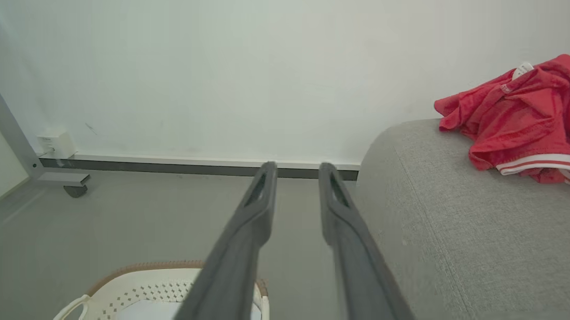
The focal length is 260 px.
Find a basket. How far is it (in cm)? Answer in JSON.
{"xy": [148, 284], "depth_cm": 45.3}
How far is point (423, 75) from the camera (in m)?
0.661
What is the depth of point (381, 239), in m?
0.345
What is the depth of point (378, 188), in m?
0.406
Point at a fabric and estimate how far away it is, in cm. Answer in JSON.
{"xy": [544, 118], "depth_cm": 25.5}
